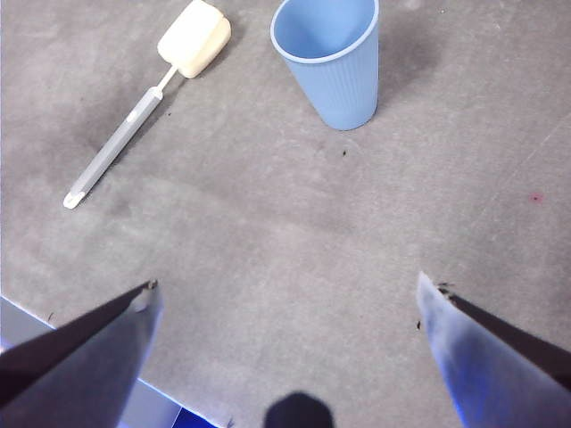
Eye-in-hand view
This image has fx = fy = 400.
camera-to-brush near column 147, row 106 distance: 46.3 cm
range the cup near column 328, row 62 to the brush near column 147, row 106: 26.0 cm
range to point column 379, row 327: 30.6 cm
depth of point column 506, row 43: 36.8 cm
